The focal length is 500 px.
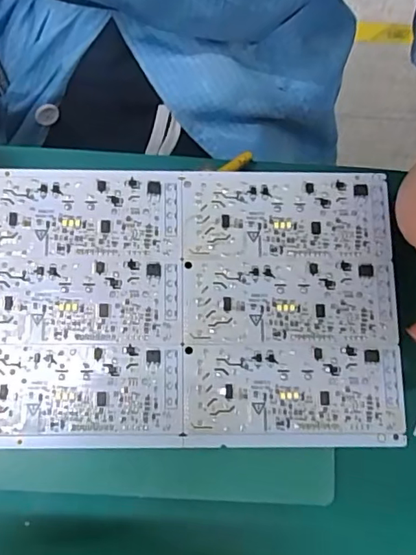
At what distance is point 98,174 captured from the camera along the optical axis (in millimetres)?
256

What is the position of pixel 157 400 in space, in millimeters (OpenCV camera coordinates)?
(-25, 59, 233)

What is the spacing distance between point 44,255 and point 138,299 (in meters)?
0.052

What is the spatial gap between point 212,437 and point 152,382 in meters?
0.038

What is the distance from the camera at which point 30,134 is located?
432mm

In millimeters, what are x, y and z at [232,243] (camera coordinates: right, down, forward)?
(11, -16, 255)

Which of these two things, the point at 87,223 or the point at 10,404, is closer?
the point at 10,404

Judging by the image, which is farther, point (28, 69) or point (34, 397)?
point (28, 69)

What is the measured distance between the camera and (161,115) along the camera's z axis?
422 millimetres

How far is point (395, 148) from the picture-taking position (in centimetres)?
114.7

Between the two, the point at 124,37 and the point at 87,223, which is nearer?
the point at 87,223

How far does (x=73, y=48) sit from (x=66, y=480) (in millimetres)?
327

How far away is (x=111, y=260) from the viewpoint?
0.810 ft

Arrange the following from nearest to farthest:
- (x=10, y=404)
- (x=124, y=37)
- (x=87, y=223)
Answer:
(x=10, y=404) < (x=87, y=223) < (x=124, y=37)

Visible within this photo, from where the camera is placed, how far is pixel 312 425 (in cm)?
23.6

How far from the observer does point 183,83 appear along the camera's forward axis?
1.318ft

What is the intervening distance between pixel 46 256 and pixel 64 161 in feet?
0.247

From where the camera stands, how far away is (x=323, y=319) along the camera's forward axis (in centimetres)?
24.9

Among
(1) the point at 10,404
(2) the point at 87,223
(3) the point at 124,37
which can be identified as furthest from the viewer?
(3) the point at 124,37

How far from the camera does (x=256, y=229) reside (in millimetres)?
258

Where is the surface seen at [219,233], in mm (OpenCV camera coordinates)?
(5, -21, 256)

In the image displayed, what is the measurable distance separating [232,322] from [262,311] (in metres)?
0.015

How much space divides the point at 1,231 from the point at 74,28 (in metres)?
0.231
